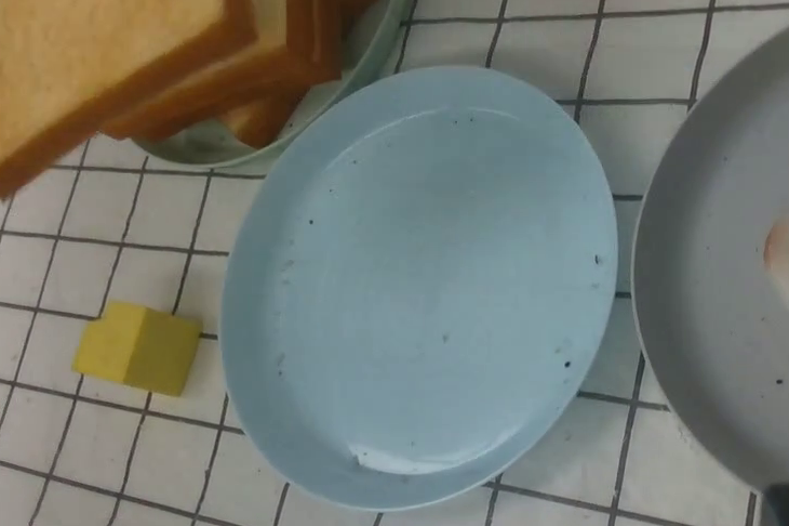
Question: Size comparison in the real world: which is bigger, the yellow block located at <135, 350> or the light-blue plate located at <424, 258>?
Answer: light-blue plate

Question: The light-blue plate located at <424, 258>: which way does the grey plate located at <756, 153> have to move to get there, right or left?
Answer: left

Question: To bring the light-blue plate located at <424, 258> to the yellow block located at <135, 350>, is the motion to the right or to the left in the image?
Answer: left

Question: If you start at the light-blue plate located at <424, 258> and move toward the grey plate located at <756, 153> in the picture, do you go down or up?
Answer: up

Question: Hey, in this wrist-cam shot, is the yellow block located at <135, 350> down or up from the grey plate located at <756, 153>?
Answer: down

